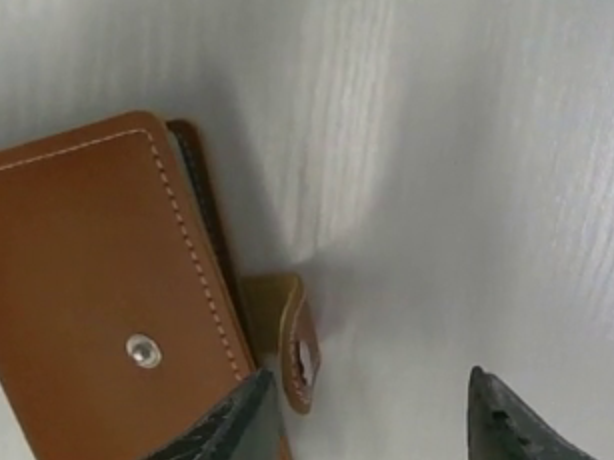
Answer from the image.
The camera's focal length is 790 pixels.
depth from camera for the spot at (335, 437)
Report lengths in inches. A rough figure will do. Close to 8 inches.
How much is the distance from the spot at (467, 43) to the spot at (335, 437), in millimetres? Straight line: 106 millimetres.
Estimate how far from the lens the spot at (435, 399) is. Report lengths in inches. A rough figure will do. 8 inches from the camera.
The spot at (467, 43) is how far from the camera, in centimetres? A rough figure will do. Its depth is about 17 centimetres.
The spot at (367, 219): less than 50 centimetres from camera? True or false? True.
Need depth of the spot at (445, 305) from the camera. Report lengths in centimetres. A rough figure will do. It's roughly 19 centimetres from the lens.
